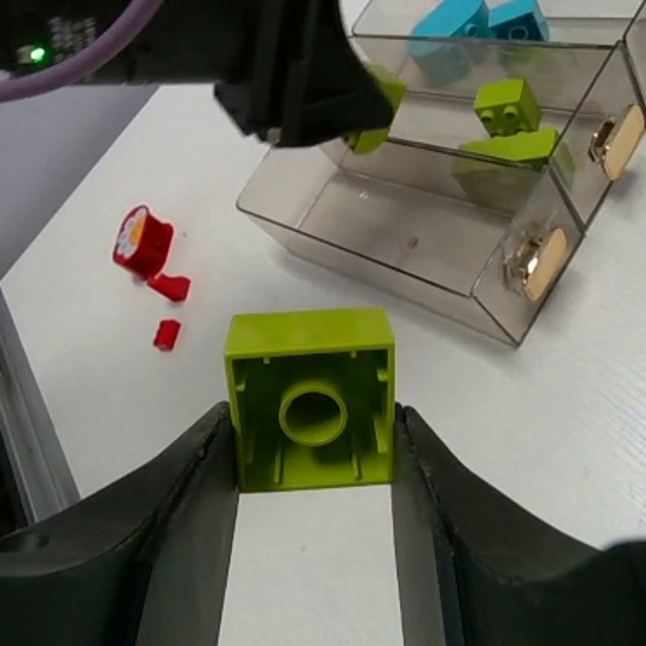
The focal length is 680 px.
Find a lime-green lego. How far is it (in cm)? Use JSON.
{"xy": [309, 374], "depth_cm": 13.7}
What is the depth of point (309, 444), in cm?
13.8
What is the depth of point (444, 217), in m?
0.456
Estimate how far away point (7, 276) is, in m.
0.809
